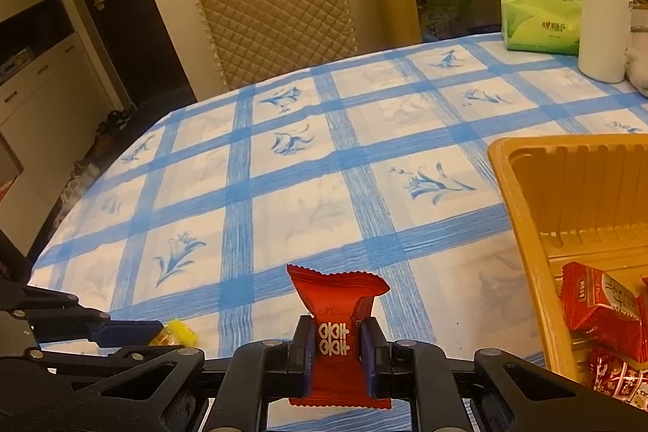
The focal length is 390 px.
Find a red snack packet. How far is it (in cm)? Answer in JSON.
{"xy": [336, 301], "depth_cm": 14.4}
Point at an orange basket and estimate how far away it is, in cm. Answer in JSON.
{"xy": [594, 201], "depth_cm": 22.4}
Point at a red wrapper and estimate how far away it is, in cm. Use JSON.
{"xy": [636, 387], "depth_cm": 14.3}
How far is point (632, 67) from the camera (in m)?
0.347
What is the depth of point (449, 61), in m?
0.468
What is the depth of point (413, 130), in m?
0.369
